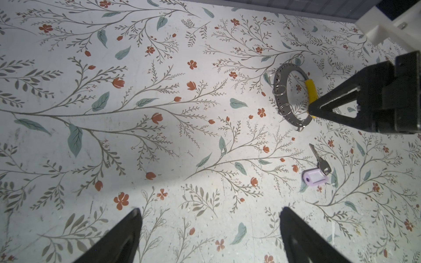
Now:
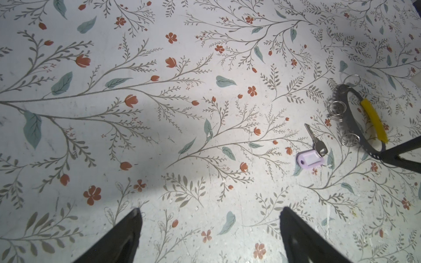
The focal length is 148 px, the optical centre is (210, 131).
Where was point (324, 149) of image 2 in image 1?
[328, 168]
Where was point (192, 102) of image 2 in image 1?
[209, 121]
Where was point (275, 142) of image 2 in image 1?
[282, 160]
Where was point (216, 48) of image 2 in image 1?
[230, 74]
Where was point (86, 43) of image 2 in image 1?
[121, 68]
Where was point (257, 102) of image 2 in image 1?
[266, 122]
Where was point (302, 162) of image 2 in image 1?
[307, 180]
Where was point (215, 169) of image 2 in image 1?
[229, 182]
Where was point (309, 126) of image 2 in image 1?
[313, 146]
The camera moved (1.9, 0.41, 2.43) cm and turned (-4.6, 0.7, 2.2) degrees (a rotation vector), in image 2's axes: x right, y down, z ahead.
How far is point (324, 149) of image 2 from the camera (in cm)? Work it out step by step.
In image 1: (328, 168)
Lens distortion: small
With the camera's turn undone = (328, 168) rotated by (4.6, -0.7, -2.2) degrees = (324, 151)
Parallax in y = 151 - 149 = 2 px, too small to triangulate
Depth ~ 23.5 cm
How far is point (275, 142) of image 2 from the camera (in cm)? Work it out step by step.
In image 1: (282, 160)
Lens distortion: small
With the camera's turn undone = (282, 160) rotated by (4.6, -0.7, -2.2) degrees = (280, 145)
Parallax in x = 280 - 275 = 5 px, too small to triangulate
Depth ~ 21.9 cm
